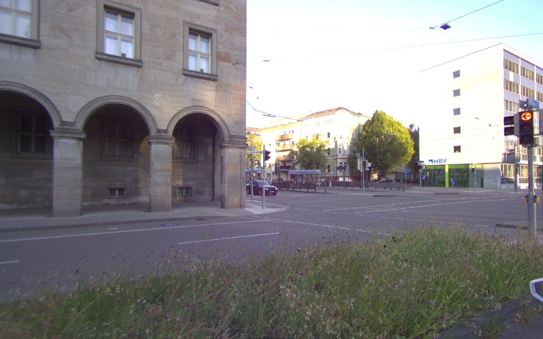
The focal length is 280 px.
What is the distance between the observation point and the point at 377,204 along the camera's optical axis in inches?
661

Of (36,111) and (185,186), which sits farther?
(185,186)

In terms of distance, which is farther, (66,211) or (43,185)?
(43,185)

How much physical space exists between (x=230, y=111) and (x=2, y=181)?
36.3 ft

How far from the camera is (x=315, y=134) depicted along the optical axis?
62.5 meters

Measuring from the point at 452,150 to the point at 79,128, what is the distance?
187 feet

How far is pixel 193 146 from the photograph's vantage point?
56.9 ft

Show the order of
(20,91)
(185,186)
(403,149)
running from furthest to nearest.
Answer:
(403,149), (185,186), (20,91)

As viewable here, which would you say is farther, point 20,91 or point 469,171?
point 469,171

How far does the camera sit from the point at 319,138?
63.0 m

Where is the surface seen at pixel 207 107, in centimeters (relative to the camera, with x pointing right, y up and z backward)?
(-338, 314, -1425)

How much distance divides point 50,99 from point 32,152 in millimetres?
4237

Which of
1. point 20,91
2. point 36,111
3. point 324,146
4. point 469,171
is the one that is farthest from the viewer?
point 324,146

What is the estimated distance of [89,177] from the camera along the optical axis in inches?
576

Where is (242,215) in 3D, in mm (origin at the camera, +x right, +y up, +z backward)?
(-1399, -1904, -12549)

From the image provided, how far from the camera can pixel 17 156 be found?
13.2 m

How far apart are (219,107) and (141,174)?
5923 millimetres

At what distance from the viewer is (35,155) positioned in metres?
13.5

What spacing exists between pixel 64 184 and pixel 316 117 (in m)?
61.3

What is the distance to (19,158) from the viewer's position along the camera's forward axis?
13252 mm

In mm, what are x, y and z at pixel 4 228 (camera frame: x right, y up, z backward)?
(-8732, -1797, -9052)

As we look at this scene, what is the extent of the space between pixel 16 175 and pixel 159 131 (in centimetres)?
709

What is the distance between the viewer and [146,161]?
16.0 meters
